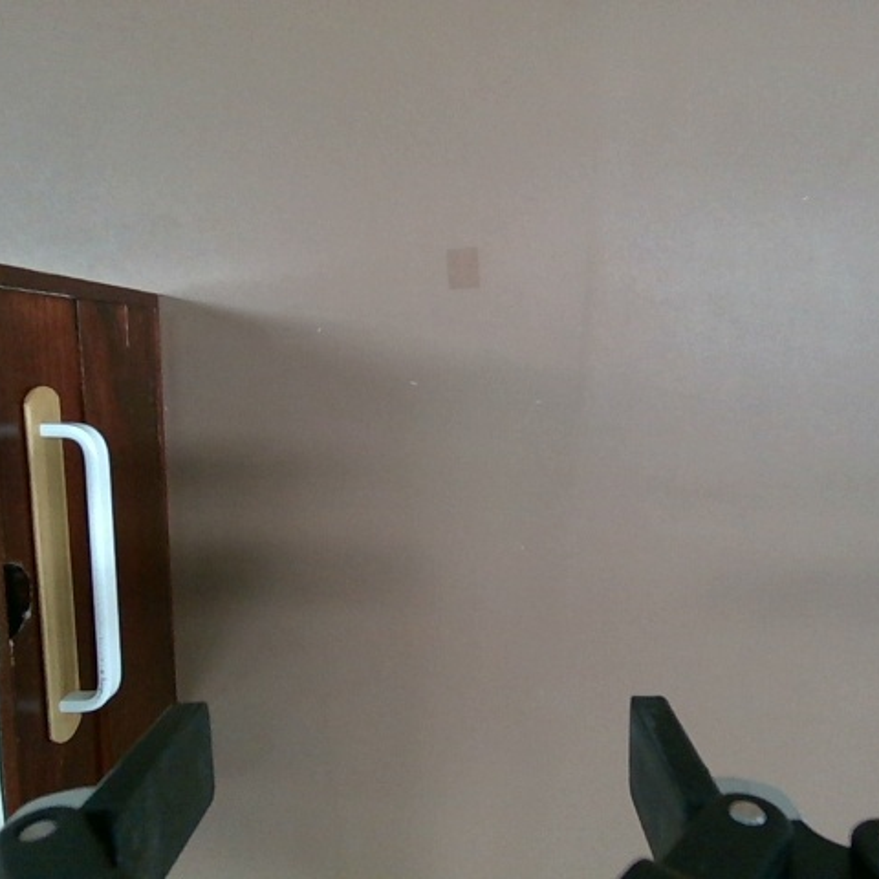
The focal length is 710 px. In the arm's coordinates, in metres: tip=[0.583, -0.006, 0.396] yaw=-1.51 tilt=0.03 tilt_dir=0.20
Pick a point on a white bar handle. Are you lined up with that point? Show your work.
White bar handle: at (96, 568)
Spot straight below the gripper: (452, 449)
Gap right in the image ≈ -0.202 m
Gap up in the image ≈ -0.046 m
Image right, in the arm's axes = (cos(yaw), sin(yaw)) = (cos(-1.51), sin(-1.51)) = (0.061, -0.998)
Image up, in the arm's axes = (-sin(yaw), cos(yaw)) = (0.998, 0.061)
Move = gap right · image right + gap up · image up = -0.202 · (0.061, -0.998) + (-0.046) · (0.998, 0.061) = (-0.058, 0.199) m
New position = tip + move = (0.583, -0.006) + (-0.058, 0.199) = (0.525, 0.193) m
Distance to move = √((-0.058)² + 0.199²) = 0.207 m
Lined up (within 0.02 m)? 0.207 ≥ 0.02, so no
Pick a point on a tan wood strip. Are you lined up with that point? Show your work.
Tan wood strip: at (39, 550)
Spot straight below the gripper: (452, 449)
Gap right in the image ≈ -0.227 m
Gap up in the image ≈ -0.031 m
Image right, in the arm's axes = (cos(yaw), sin(yaw)) = (cos(-1.51), sin(-1.51)) = (0.061, -0.998)
Image up, in the arm's axes = (-sin(yaw), cos(yaw)) = (0.998, 0.061)
Move = gap right · image right + gap up · image up = -0.227 · (0.061, -0.998) + (-0.031) · (0.998, 0.061) = (-0.045, 0.225) m
New position = tip + move = (0.583, -0.006) + (-0.045, 0.225) = (0.538, 0.219) m
Distance to move = √((-0.045)² + 0.225²) = 0.229 m
Lined up (within 0.02 m)? 0.229 ≥ 0.02, so no
